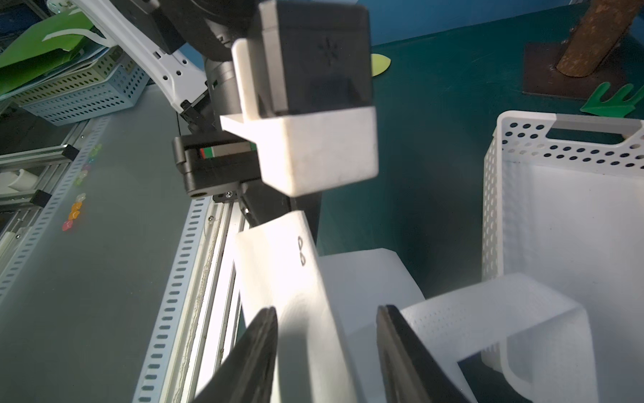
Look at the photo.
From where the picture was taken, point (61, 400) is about 35.8 cm away.
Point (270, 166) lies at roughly 7.8 cm from the camera.
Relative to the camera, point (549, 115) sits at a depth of 31.9 cm.
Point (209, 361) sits 34.4 cm from the camera.
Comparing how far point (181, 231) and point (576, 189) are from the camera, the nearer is point (576, 189).
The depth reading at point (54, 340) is 40.1 cm.
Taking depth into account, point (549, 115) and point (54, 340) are 80.5 cm apart.
